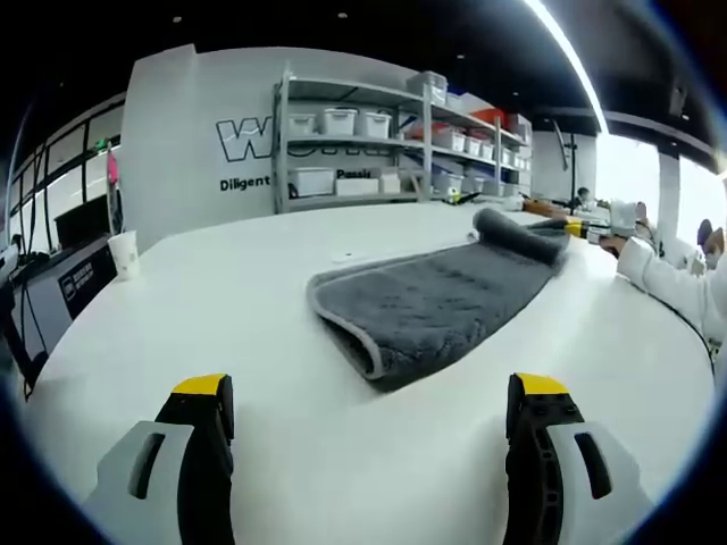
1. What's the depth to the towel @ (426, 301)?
The distance from the camera to the towel @ (426, 301) comes out to 216 mm.
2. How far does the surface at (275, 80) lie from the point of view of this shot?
From the lens, the surface at (275, 80) is about 1816 mm away.
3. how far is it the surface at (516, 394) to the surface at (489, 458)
The vector from the surface at (516, 394) to the surface at (489, 458) has a length of 41 mm.
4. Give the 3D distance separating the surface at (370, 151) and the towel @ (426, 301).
Going straight from the surface at (370, 151) to the towel @ (426, 301) covers 2870 mm.
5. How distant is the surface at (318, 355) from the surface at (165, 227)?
The segment joining the surface at (165, 227) and the surface at (318, 355) has a length of 2592 mm.
